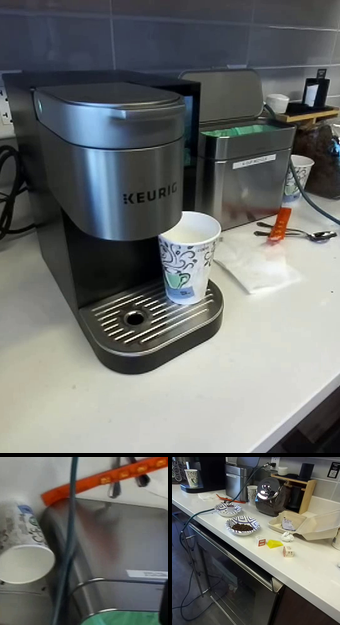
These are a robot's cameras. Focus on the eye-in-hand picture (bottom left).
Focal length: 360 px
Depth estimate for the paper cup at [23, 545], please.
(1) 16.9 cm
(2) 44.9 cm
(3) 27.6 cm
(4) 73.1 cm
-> (2)
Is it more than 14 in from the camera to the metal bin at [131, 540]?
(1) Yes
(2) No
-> (1)
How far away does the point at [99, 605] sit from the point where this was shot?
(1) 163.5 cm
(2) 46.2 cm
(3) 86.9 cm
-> (2)
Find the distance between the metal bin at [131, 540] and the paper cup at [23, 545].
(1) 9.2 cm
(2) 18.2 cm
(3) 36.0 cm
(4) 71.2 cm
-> (2)
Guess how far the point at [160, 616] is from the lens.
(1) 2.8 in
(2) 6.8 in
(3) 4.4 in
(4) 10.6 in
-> (2)
